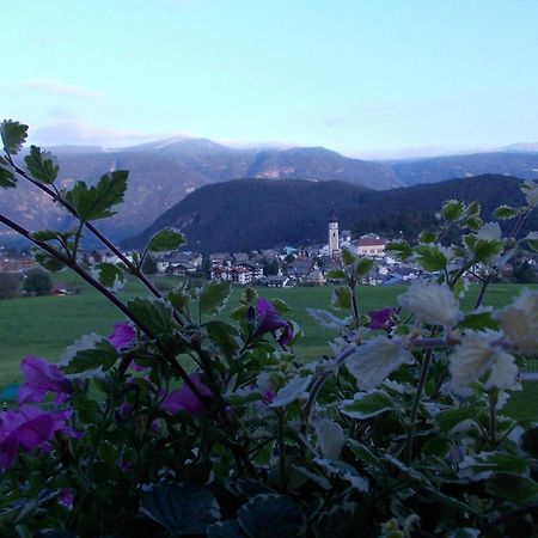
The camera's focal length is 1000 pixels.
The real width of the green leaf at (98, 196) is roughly 34 millimetres.
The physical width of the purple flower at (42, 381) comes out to 45 millimetres.
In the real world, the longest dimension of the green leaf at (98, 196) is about 51 millimetres.
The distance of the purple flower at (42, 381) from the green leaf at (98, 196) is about 185 millimetres.
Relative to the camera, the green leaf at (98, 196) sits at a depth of 804 millimetres.
